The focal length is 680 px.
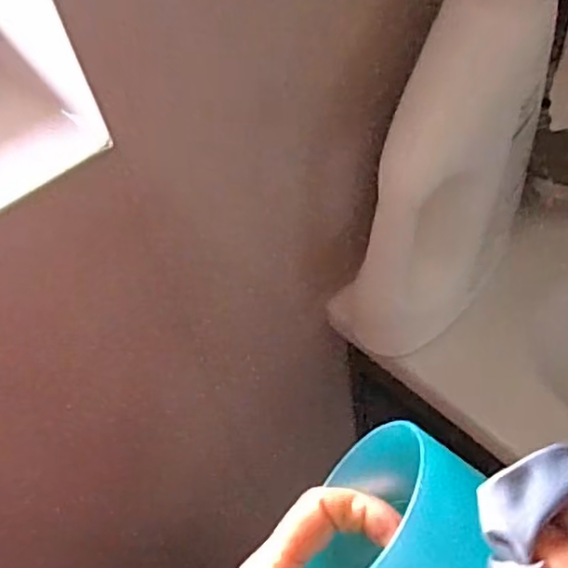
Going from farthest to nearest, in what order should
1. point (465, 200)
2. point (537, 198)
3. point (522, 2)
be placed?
point (537, 198), point (465, 200), point (522, 2)

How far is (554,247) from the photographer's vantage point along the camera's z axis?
602 mm

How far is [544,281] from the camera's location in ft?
1.985

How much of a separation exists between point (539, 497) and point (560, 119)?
1.280 ft

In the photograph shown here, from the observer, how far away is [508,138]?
0.466m

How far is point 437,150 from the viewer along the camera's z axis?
0.446 metres

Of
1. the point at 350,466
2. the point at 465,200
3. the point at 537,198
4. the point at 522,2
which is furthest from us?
the point at 537,198

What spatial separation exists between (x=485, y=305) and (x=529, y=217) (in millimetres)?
88

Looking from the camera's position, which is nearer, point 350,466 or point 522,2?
point 350,466

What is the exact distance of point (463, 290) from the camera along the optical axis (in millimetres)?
551

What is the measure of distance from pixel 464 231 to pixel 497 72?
10.8cm

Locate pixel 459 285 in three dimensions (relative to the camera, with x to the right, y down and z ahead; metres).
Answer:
(0.141, 0.001, 0.540)

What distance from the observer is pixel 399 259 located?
0.488 m

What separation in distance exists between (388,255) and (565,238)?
214 mm

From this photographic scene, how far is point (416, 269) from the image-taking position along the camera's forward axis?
1.626 ft

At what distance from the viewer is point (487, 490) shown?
0.731 ft

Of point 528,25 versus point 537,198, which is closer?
point 528,25

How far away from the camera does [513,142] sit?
47.3 centimetres

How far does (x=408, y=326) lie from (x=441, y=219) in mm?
100

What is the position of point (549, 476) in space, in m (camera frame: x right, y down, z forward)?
(0.092, 0.066, 0.221)

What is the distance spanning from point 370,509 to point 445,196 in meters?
0.266

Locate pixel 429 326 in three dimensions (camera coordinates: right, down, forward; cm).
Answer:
(12.0, 3.5, 55.3)
